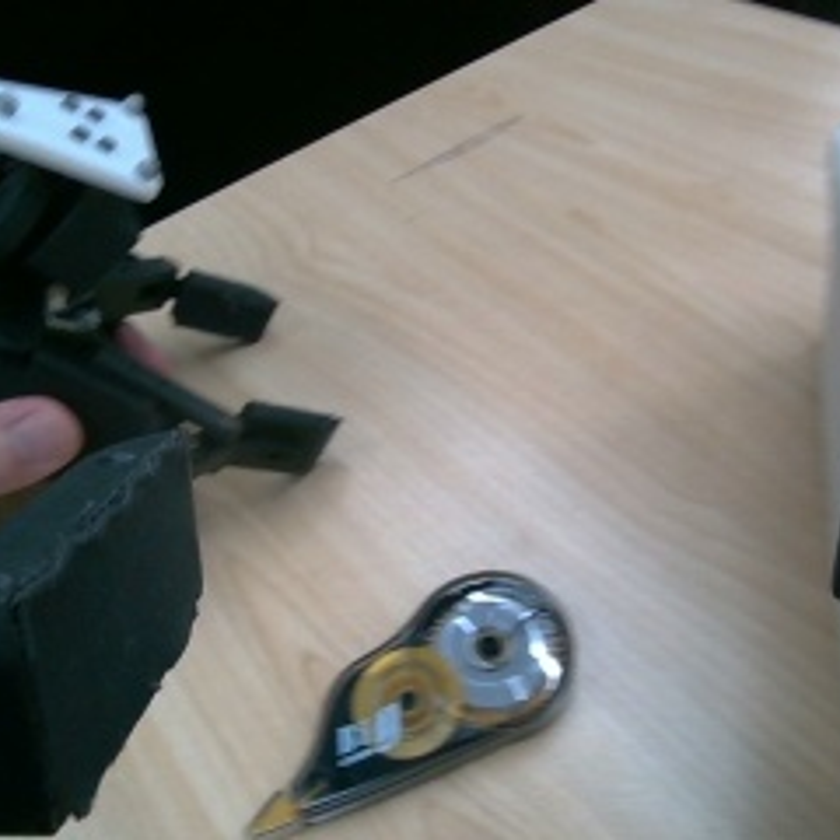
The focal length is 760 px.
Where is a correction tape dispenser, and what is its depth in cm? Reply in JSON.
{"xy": [432, 691], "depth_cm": 21.2}
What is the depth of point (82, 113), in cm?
21.5
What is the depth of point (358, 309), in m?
0.340
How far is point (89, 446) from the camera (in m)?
0.223
